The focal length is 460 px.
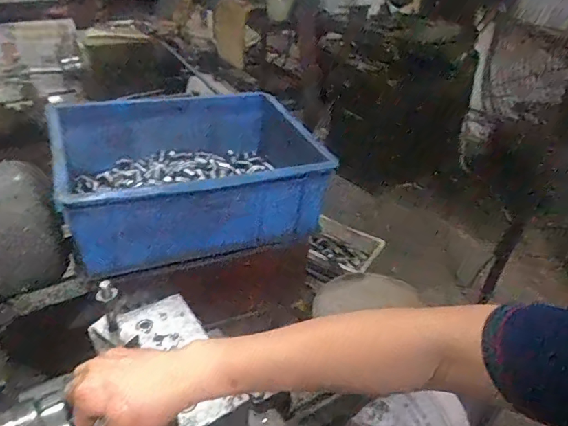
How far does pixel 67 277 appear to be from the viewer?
645mm

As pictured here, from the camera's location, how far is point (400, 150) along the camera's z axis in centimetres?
89.6

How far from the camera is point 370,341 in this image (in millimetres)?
384

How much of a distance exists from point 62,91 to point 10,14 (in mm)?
1403

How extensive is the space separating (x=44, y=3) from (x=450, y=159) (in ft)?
8.021

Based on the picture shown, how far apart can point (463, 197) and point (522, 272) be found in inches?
8.37

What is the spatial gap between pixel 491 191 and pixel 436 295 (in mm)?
305

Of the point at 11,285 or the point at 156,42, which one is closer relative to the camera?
the point at 11,285

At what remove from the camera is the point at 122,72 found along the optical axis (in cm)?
124.7

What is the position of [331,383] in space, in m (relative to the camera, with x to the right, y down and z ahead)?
(0.040, 0.144, 0.385)

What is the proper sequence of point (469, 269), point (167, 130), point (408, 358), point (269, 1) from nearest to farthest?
point (408, 358) → point (167, 130) → point (469, 269) → point (269, 1)

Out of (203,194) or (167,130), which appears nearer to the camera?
(203,194)

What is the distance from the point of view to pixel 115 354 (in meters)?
0.403

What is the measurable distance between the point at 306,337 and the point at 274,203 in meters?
0.347

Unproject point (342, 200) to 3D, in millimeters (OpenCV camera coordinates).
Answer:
(125, -27, 984)

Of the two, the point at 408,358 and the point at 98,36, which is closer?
the point at 408,358

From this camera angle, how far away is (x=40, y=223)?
2.015ft

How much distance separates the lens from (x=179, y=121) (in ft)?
2.892

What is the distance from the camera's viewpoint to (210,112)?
89.6 centimetres

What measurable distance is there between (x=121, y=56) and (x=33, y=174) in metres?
0.671

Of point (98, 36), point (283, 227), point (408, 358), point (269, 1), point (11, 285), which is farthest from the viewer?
point (269, 1)

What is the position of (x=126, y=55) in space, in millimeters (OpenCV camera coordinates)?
(-417, -419, 1210)

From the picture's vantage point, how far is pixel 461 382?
0.372 m
